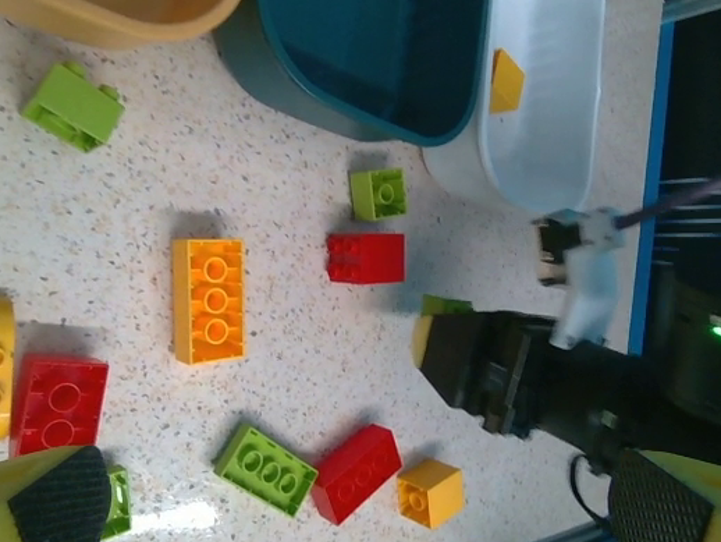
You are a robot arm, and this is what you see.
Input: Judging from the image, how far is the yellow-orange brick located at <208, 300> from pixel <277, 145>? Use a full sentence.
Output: From the yellow-orange brick located at <208, 300> to pixel <277, 145> it is 10.5 cm.
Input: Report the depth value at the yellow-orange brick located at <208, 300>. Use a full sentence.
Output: The yellow-orange brick located at <208, 300> is at a depth of 28.1 cm.
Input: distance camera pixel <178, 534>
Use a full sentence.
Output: The distance from the camera to pixel <178, 534> is 29.2 cm.
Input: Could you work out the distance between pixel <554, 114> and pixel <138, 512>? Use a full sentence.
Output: The real-world distance between pixel <554, 114> and pixel <138, 512> is approximately 44.0 cm.
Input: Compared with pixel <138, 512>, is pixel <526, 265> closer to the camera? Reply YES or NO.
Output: NO
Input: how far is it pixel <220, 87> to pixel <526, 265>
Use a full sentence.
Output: The vector from pixel <220, 87> to pixel <526, 265> has a length of 33.4 cm.
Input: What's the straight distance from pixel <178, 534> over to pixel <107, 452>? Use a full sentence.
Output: The actual distance between pixel <178, 534> and pixel <107, 452> is close to 6.6 cm.
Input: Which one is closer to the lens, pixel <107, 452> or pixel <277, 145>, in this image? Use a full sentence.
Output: Of pixel <107, 452> and pixel <277, 145>, the shallower in depth is pixel <107, 452>.
